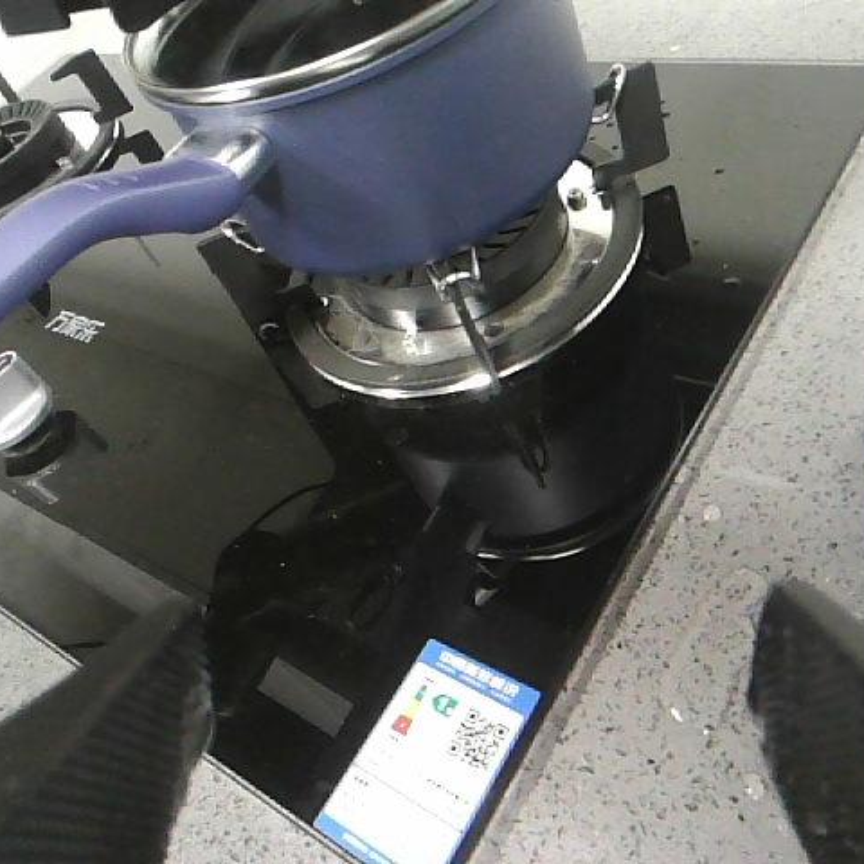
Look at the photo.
Would a 400 millimeters advance of the TCP along its approach vector fall short of the long blue handle?
nope

In gripper coordinates, how is the pot seen at column 378, row 153 offset from the fingertips?
left: 34 millimeters, up: 48 millimeters, forward: 209 millimeters

Relative to my fingertips, how far to the side is the long blue handle?
left: 92 millimeters

